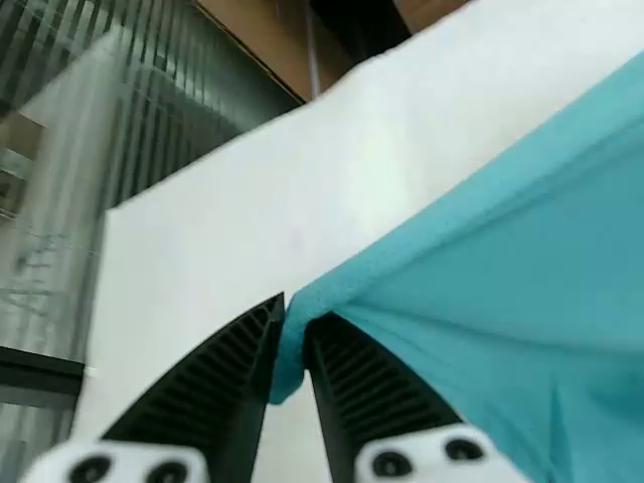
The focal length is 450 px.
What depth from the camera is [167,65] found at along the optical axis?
0.931 m

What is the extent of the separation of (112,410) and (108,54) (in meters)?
0.653

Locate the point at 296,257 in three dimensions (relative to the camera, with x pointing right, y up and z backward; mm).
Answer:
(-22, -13, -389)

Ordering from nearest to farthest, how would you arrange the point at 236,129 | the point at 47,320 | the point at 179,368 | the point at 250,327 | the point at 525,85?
the point at 179,368, the point at 250,327, the point at 525,85, the point at 47,320, the point at 236,129

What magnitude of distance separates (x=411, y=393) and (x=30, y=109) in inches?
34.28

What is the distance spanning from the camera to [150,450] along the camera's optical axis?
7.6cm

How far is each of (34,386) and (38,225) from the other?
0.298m

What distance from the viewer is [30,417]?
1.638ft

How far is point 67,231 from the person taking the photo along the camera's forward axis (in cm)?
63.1

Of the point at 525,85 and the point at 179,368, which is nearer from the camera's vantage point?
the point at 179,368

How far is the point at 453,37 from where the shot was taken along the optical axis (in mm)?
404

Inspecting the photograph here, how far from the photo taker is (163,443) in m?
0.080

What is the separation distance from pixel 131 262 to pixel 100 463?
0.494m

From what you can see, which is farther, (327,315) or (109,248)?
(109,248)

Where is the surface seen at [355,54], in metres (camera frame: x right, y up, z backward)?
(0.137, 0.749, -1.829)

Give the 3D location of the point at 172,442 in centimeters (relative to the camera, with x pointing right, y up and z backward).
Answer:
(-2.6, -3.5, -8.0)

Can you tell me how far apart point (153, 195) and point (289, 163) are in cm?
20.9

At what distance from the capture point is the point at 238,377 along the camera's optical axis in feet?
0.329

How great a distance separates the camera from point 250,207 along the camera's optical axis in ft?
1.476

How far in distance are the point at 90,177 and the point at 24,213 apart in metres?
0.113

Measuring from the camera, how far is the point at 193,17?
41.59 inches

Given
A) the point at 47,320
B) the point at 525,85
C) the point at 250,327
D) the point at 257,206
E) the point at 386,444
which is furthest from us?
the point at 47,320

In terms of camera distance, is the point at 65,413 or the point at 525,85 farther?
the point at 65,413
